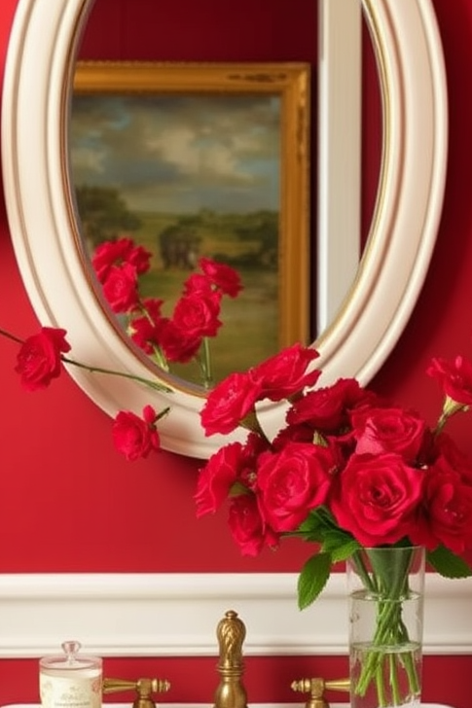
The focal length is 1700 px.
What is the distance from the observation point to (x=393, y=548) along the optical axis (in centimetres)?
199

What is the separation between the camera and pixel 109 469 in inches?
88.1

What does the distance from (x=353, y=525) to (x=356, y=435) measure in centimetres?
13

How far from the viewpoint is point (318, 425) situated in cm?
202

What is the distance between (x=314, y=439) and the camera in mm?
2051

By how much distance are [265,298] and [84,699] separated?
0.57m

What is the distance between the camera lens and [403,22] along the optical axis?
2225mm

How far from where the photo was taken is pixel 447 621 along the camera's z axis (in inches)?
88.2

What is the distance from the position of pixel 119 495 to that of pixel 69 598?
15 centimetres

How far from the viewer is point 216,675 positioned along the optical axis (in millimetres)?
2231

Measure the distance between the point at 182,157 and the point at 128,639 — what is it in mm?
632

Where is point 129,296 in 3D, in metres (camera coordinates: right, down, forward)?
(-0.13, -0.07, 2.16)

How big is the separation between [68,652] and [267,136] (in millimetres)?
700

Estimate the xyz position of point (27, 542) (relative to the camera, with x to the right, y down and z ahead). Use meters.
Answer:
(-0.27, 0.25, 2.23)

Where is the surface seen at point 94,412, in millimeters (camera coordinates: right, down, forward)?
(-186, 77, 2234)

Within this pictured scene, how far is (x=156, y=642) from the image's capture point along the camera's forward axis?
87.4 inches

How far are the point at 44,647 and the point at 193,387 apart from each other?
1.29 feet

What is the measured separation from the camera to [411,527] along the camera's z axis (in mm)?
1916
